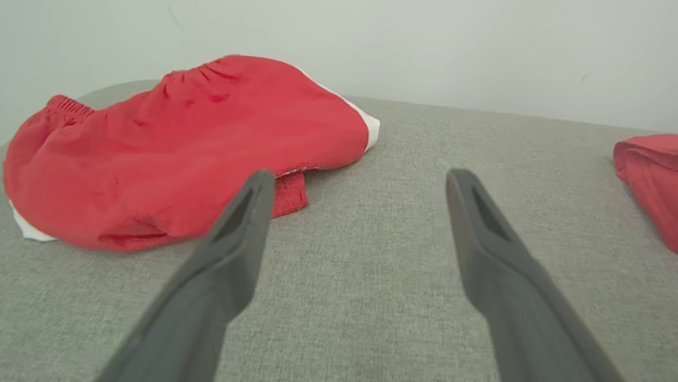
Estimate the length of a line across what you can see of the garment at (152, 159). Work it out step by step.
True size: about 23.9 cm
Endpoints: (7, 194), (362, 111)
Apparent size = sqrt((362 - 7)^2 + (194 - 111)^2) = 365 px
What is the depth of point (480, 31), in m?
0.578
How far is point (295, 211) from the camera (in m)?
0.273
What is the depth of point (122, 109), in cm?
32.0
